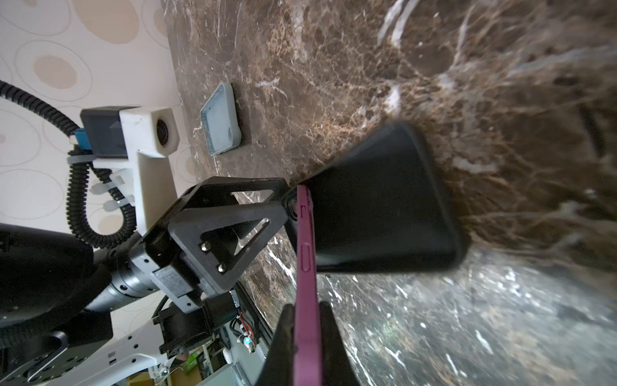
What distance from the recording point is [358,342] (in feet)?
0.60

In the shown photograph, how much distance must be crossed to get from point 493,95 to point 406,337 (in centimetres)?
13.6

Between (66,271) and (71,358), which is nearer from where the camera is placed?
(66,271)

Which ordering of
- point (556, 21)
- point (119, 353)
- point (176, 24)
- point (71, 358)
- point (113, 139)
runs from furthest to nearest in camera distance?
point (176, 24), point (119, 353), point (71, 358), point (113, 139), point (556, 21)

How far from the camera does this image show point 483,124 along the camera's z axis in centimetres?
8.6

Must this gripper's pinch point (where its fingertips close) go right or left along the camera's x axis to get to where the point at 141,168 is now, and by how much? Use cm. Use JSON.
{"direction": "left", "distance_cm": 11.7}

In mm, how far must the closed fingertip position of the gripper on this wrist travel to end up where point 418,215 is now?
72

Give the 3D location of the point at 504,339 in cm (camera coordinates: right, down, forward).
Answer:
(8.8, 6.2, 9.6)

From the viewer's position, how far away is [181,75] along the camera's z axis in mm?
469

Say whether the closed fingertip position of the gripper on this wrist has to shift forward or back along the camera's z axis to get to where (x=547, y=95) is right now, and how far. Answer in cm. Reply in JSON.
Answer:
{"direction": "back", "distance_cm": 2.3}

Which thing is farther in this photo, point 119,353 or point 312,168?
point 119,353

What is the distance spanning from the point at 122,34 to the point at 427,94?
679mm

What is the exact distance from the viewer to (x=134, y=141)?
0.14 meters

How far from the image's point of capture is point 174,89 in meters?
0.57

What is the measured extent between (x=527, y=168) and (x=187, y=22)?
1.535 feet

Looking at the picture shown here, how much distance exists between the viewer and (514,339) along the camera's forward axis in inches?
3.68

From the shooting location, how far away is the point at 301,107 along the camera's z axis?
0.565 feet

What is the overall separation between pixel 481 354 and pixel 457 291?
30 mm

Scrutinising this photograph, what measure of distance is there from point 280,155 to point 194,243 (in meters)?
0.11

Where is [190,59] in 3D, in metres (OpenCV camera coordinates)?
(-0.211, -0.223, 0.387)

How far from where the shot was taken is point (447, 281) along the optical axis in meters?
0.11

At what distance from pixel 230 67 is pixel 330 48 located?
6.82 inches

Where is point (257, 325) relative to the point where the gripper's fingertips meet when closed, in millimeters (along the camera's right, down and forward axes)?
(-96, 191, 322)

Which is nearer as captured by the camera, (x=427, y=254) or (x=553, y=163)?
(x=553, y=163)

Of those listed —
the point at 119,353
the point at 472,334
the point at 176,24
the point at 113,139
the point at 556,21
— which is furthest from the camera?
the point at 176,24

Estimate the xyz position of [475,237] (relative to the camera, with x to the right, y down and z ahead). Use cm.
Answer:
(7.5, 1.9, 9.7)

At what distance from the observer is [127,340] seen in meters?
0.35
